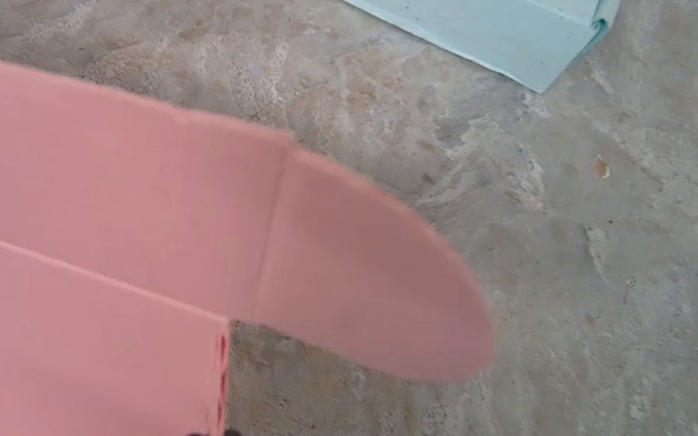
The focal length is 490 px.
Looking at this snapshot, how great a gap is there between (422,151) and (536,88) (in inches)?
2.90

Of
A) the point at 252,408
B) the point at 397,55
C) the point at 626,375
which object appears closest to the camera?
the point at 252,408

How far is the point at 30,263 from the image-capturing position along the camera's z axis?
8.1cm

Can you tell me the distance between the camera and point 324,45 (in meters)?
0.278

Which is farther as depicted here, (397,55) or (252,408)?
(397,55)

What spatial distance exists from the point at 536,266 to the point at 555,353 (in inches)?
1.42

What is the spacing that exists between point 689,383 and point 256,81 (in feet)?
0.753

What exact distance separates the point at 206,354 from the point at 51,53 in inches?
8.60

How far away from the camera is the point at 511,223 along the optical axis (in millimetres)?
269

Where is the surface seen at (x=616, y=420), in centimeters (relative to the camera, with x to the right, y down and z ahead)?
(10.3, 7.7, 24.9)

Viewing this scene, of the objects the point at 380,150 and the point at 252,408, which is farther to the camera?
the point at 380,150

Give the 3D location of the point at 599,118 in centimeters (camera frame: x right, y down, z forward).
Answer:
(12.4, -5.0, 30.4)

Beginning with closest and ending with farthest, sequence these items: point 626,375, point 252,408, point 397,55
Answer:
point 252,408
point 626,375
point 397,55

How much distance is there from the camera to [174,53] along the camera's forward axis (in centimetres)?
25.3

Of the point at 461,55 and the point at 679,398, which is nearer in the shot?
the point at 679,398

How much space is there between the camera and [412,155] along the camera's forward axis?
0.879 feet

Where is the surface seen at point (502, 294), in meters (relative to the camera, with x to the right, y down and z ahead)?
(0.064, 0.032, 0.255)

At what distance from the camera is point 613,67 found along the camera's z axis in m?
0.319

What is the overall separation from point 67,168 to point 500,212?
0.235 metres

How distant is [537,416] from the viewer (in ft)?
0.788

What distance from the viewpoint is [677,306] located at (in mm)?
276

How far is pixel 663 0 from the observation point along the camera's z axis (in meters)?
0.346

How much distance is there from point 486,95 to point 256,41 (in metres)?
0.127
